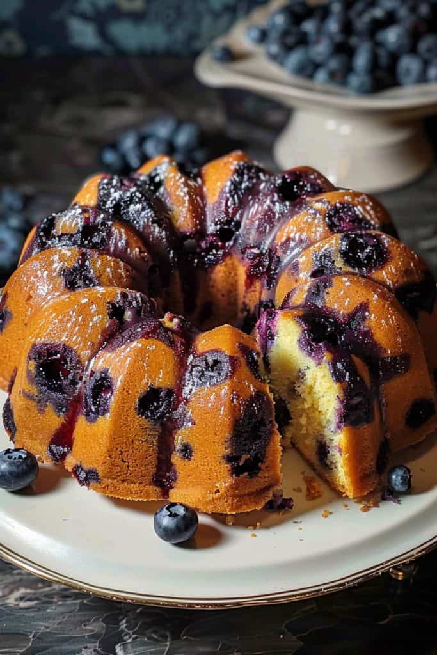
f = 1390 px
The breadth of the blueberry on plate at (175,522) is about 17 mm.
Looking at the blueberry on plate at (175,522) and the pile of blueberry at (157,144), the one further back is the pile of blueberry.
